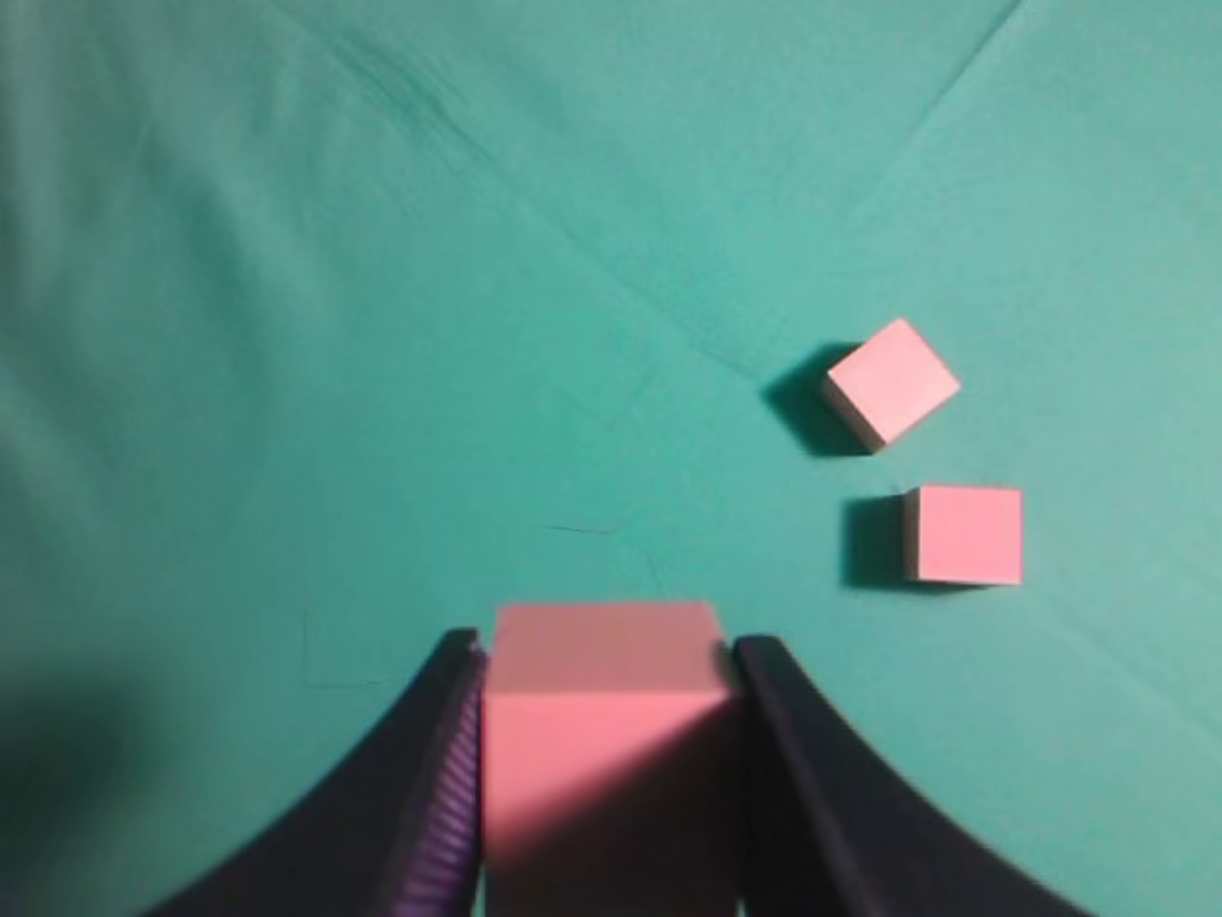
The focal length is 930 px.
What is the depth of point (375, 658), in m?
0.340
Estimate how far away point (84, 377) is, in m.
0.380
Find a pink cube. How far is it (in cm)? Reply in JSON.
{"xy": [892, 381], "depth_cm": 30.3}
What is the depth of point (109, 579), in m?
0.362
